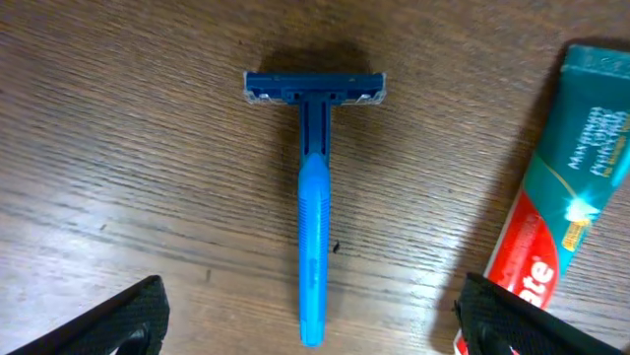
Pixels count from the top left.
### Distance to the point at <577, 273> exceeds distance to the point at <257, 173> by how much, in meters?
0.021 meters

### What is the distance between the camera and the toothpaste tube at <566, 187>, in meters?
0.105 meters

### Is the point at <331, 154> in front of the point at <257, 293>, as seen from the camera?
yes

### Is the point at <150, 37> in excess of 0.18 meters from the lens?
no

### How far does the camera sit from the point at <65, 268>, in meters?
0.132 meters

### How far does the point at <83, 146> lie from the point of view of this shot, in meters?
0.111 meters

